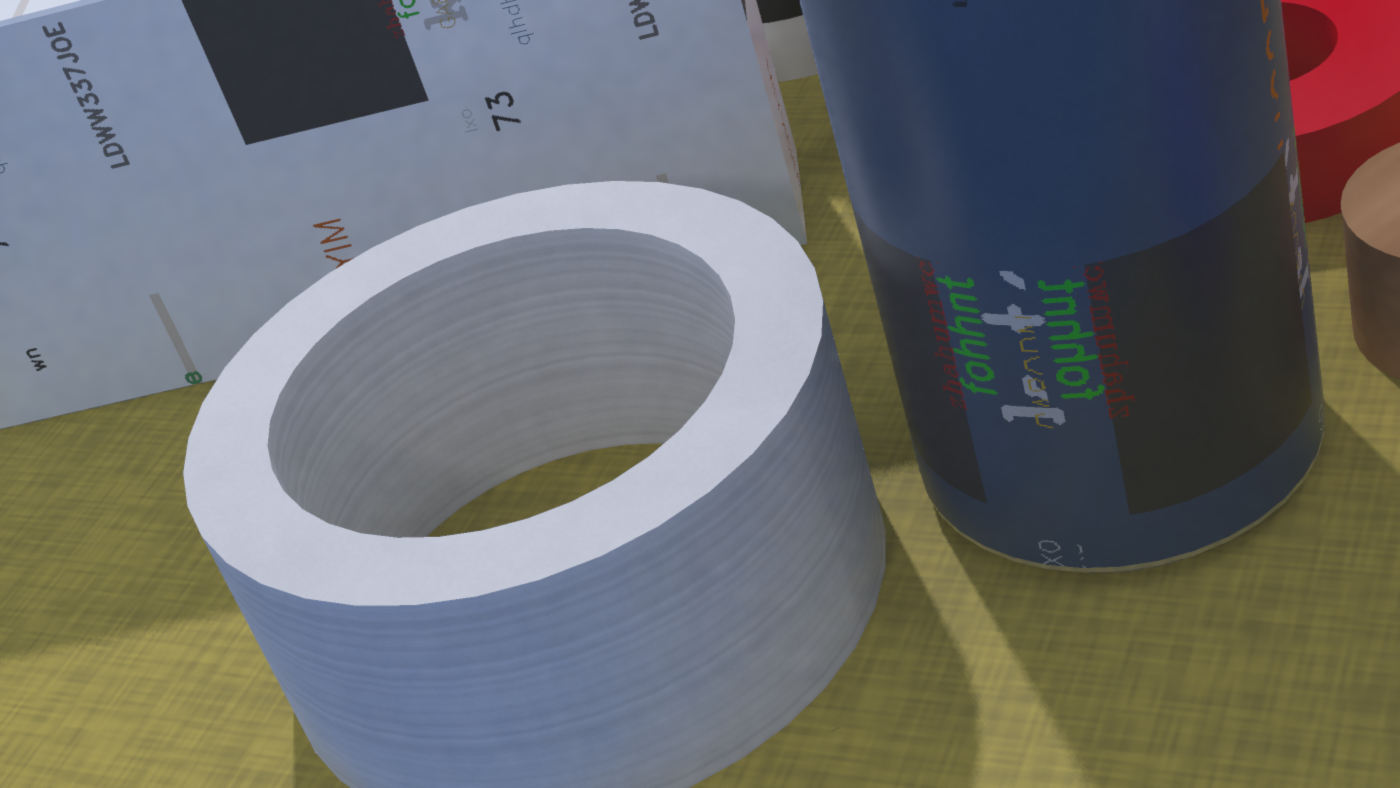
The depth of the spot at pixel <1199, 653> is thirteen inches.
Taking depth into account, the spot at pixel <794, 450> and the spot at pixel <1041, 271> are two inches apart.
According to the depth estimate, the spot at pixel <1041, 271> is twelve inches from the camera.
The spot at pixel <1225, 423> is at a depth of thirteen inches.
